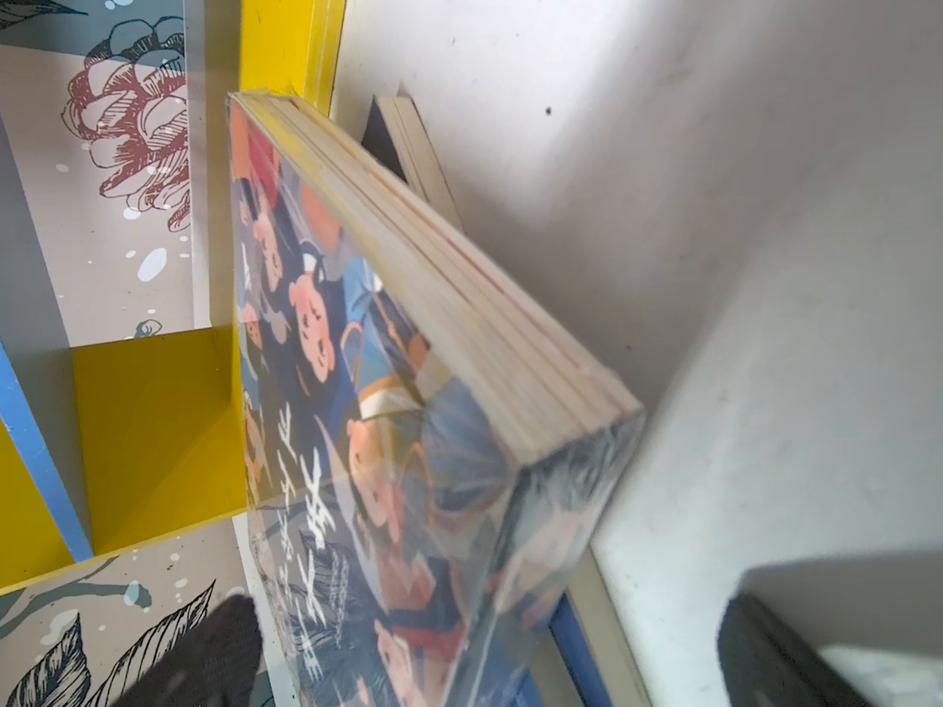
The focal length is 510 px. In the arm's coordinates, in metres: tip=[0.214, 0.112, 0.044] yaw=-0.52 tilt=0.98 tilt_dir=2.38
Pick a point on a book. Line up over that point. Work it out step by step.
Book: pixel (443, 432)
Where the gripper would land: (488, 619)
Offset right in the picture ≈ -0.004 m
Offset up in the picture ≈ 0.036 m
Picture right, in the arm's axes = (cos(yaw), sin(yaw)) = (cos(-0.52), sin(-0.52)) = (0.868, -0.497)
Picture up, in the arm's axes = (-sin(yaw), cos(yaw)) = (0.497, 0.868)
Move = offset right × picture right + offset up × picture up = -0.004 × (0.868, -0.497) + 0.036 × (0.497, 0.868) = (0.014, 0.033) m
Goal = tip + move = (0.214, 0.112) + (0.014, 0.033) = (0.228, 0.145) m
Distance to move = √(0.014² + 0.033²) = 0.036 m
Already lined up (within 0.02 m)? 0.036 ≥ 0.02, so no
